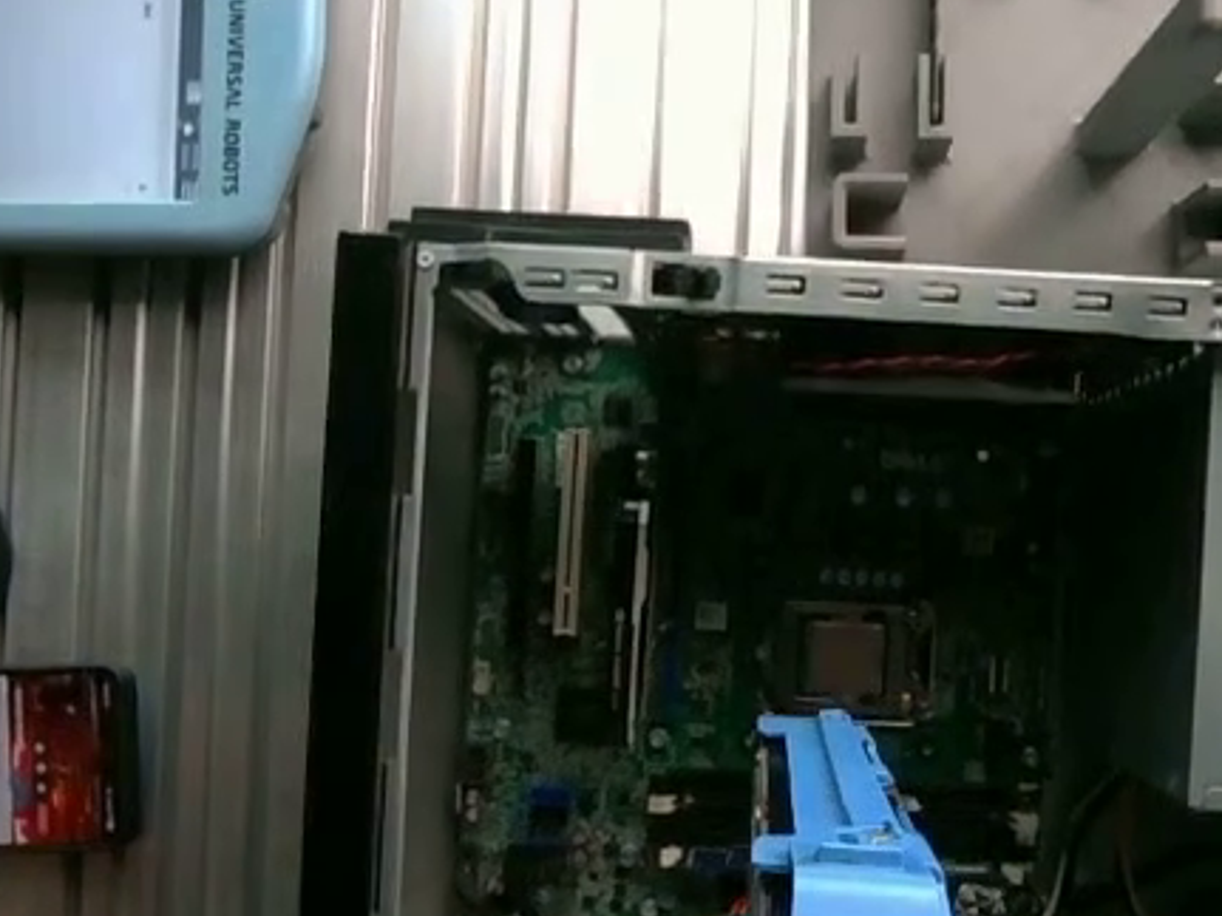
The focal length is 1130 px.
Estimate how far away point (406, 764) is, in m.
0.321
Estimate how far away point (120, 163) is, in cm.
45.7
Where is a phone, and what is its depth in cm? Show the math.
Location: (9, 758)
Opposite edges: (4, 670), (4, 846)
Span in the image = 846 − 670 = 176 px
Physical span ≈ 7.5 cm
Depth = focal length × physical span ÷ span in the image = 1130 × 7.5 ÷ 176 = 48.2 cm
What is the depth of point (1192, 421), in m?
0.347
